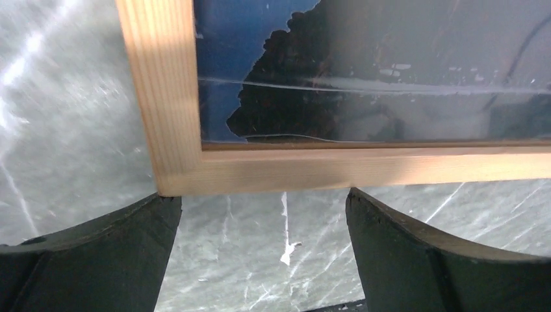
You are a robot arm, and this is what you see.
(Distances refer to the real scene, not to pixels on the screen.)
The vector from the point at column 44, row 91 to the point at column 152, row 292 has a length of 9.0 cm.
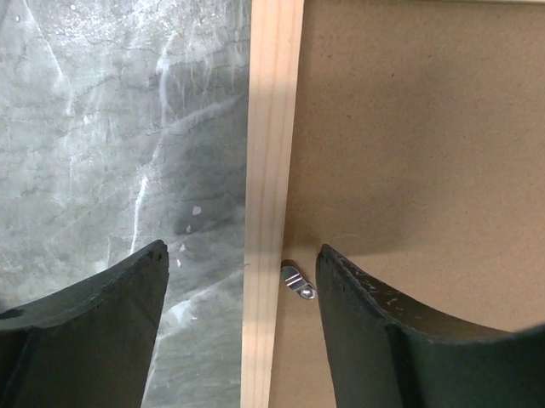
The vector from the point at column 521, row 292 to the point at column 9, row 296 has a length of 24.8 cm.
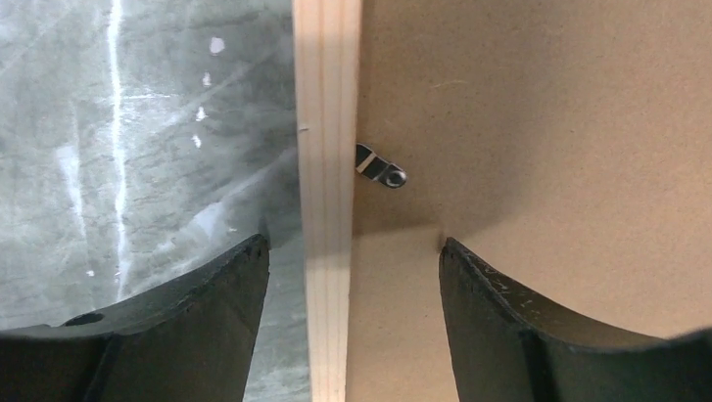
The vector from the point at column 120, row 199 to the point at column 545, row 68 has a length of 13.6 cm.
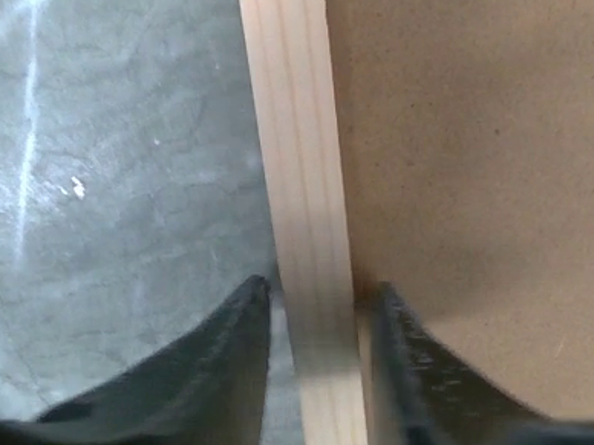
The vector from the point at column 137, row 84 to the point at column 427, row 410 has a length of 9.2 cm.
